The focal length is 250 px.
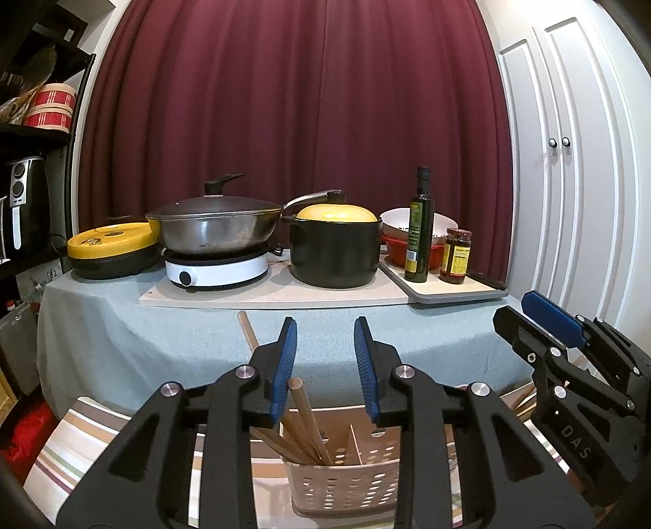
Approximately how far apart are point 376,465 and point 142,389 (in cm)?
48.3

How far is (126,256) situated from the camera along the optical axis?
43.0cm

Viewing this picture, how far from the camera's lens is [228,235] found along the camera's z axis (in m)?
0.446

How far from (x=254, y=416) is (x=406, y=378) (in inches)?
2.03

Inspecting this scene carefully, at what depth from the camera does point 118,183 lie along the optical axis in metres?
0.691

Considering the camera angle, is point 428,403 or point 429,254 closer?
point 428,403

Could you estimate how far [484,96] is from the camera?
2.120ft

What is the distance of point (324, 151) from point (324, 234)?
44.0 cm

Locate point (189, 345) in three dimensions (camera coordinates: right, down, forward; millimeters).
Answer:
(-236, 141, 373)

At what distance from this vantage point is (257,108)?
73.5 centimetres

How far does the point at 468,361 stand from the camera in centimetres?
42.9

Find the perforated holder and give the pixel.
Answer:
(346, 480)

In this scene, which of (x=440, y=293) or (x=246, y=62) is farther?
(x=246, y=62)

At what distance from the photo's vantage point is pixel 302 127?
2.654 feet

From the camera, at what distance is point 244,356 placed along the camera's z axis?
38.2 centimetres

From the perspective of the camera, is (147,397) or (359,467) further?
(147,397)

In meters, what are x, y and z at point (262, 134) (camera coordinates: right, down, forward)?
(-0.223, -0.451, 0.778)

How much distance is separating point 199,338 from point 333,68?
3.030 feet
